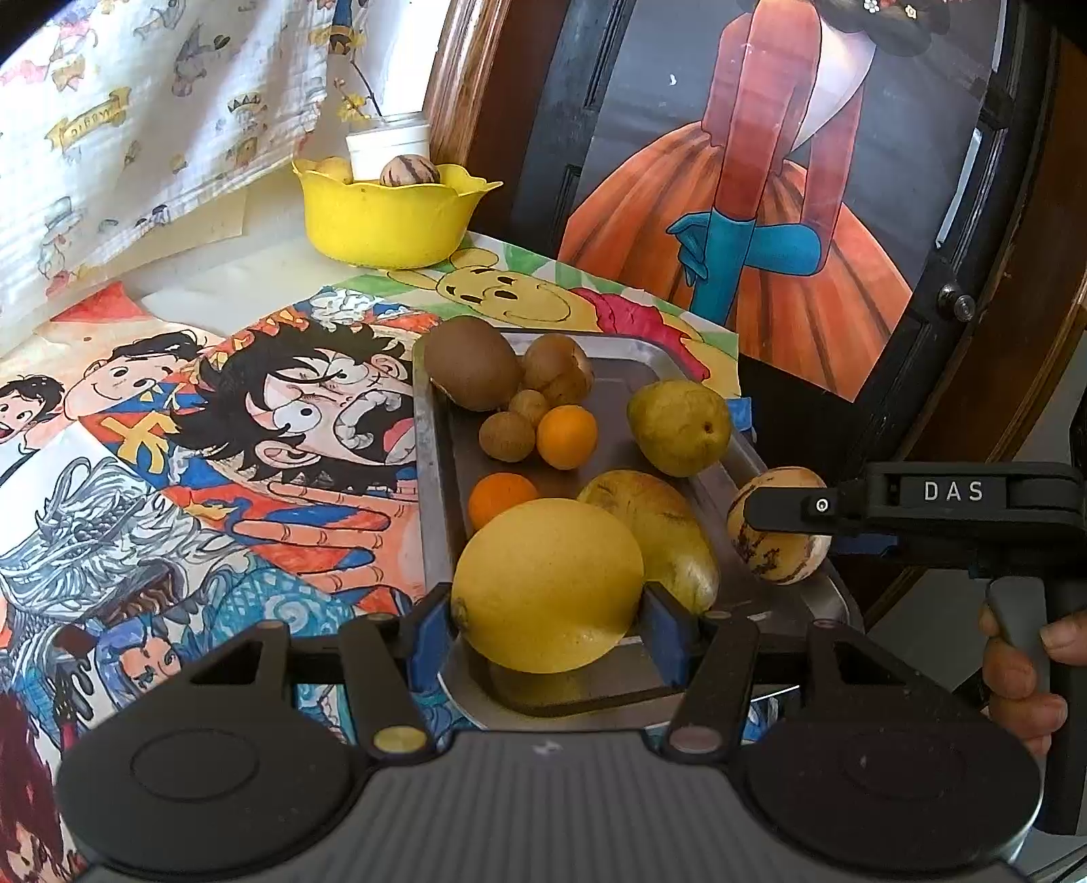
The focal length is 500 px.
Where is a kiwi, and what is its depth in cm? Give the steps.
Location: (507, 437)
Edge pixels: (479, 437), (535, 437)
Apparent span = 535 - 479 = 56 px
Physical span ≈ 2.9 cm
Distance from the camera = focal length * physical span / apparent span = 500 * 2.9 / 56 = 25.9 cm
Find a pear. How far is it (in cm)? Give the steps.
Location: (681, 424)
Edge pixels: (660, 381), (703, 468)
Apparent span = sqrt((703 - 660)^2 + (468 - 381)^2) = 97 px
Physical span ≈ 5.3 cm
Distance from the camera = focal length * physical span / apparent span = 500 * 5.3 / 97 = 27.3 cm
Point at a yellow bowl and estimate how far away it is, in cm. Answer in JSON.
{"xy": [364, 222], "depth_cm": 39.0}
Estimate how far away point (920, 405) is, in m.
0.756
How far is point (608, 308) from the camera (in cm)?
51.7
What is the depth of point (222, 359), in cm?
27.8
